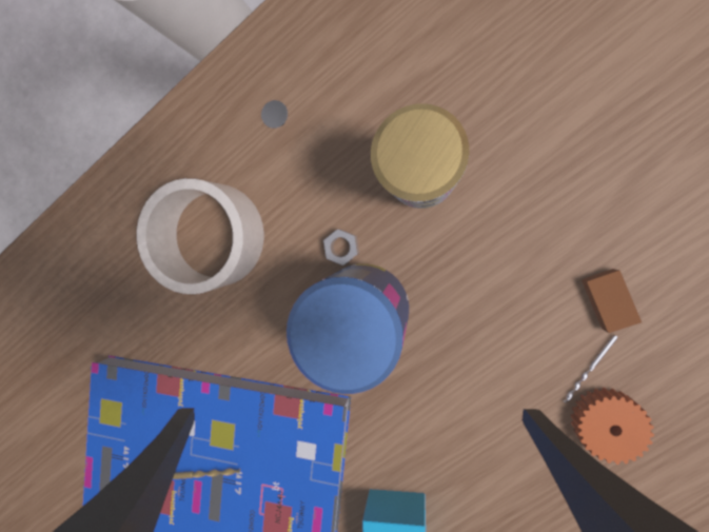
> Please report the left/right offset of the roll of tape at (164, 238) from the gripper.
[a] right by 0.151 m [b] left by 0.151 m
b
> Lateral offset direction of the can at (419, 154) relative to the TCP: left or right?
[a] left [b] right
b
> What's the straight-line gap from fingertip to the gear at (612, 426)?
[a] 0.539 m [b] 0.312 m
b
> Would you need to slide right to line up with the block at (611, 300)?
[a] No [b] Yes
b
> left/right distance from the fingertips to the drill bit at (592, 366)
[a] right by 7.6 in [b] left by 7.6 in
a
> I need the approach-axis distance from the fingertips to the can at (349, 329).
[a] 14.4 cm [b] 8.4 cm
a
